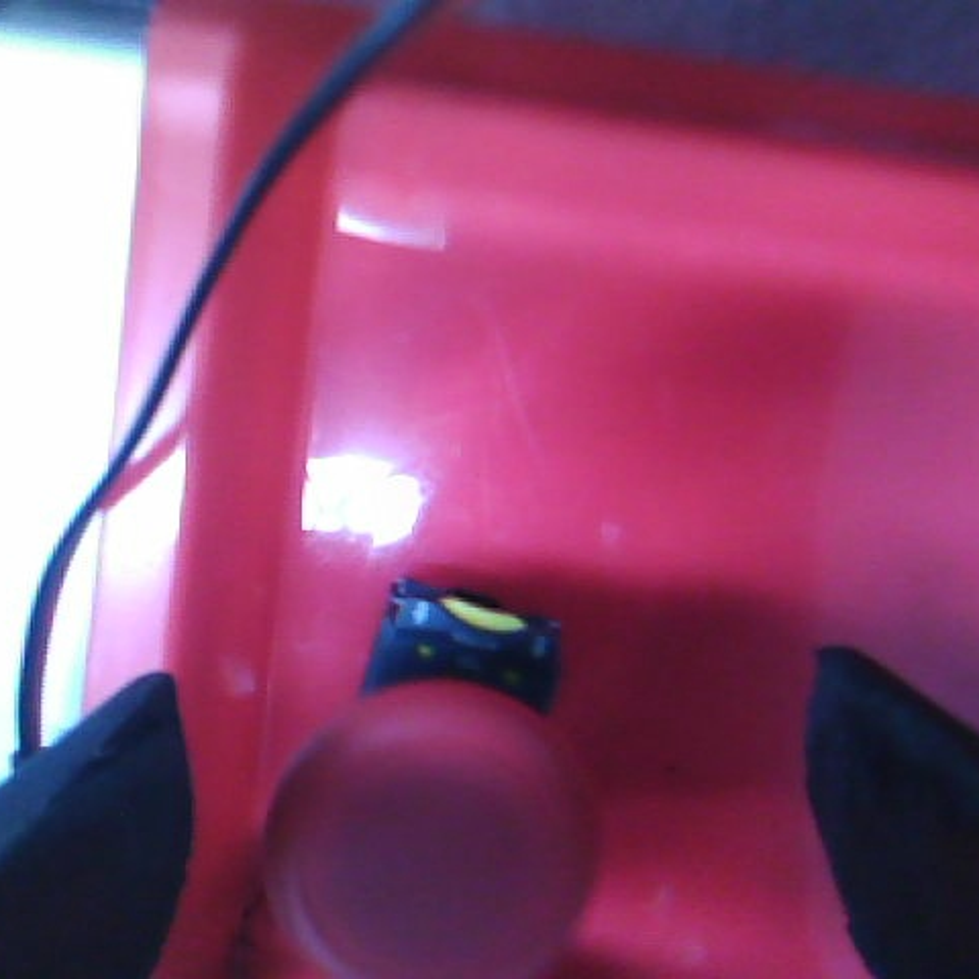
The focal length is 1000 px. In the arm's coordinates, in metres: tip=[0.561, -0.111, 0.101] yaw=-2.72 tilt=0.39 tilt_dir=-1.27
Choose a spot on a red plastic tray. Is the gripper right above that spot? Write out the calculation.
Red plastic tray: pixel (733, 368)
Spot straight below the gripper: (514, 741)
Gap right in the picture ≈ 0.045 m
Gap up in the picture ≈ 0.051 m
Picture right, in the arm's axes = (cos(yaw), sin(yaw)) = (cos(-2.72), sin(-2.72)) = (-0.912, -0.409)
Picture up, in the arm's axes = (-sin(yaw), cos(yaw)) = (0.409, -0.912)
Move = gap right × picture right + gap up × picture up = 0.045 × (-0.912, -0.409) + 0.051 × (0.409, -0.912) = (-0.020, -0.065) m
New position = tip + move = (0.561, -0.111) + (-0.020, -0.065) = (0.541, -0.176) m
Distance to move = √((-0.020)² + (-0.065)²) = 0.068 m
Lined up (within 0.02 m)? 0.068 ≥ 0.02, so no
